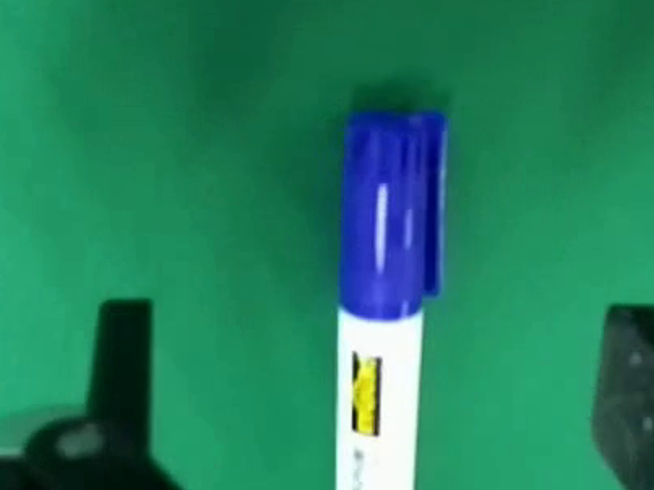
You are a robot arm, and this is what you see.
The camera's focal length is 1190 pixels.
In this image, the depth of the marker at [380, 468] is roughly 244 mm.
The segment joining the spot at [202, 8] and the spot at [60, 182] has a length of 42 mm.
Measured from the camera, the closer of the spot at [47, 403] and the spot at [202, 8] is the spot at [47, 403].
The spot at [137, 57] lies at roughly 210 mm from the camera.
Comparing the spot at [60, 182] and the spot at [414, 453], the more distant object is the spot at [414, 453].
